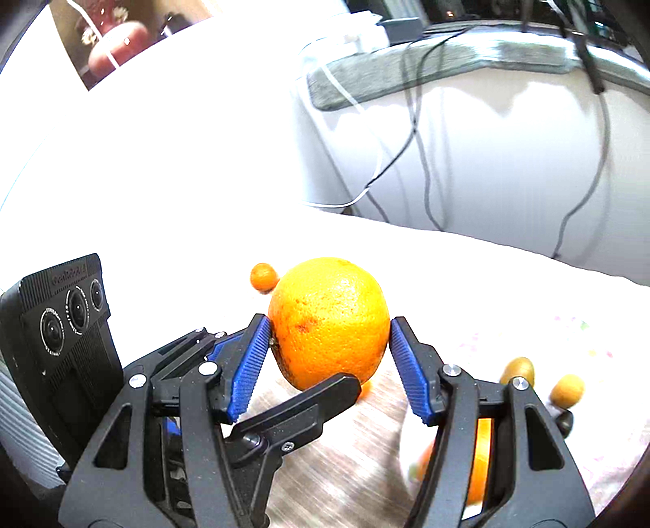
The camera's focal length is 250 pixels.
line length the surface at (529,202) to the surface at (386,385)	34.3 cm
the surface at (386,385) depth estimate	19.1 cm
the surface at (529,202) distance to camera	28.8 cm
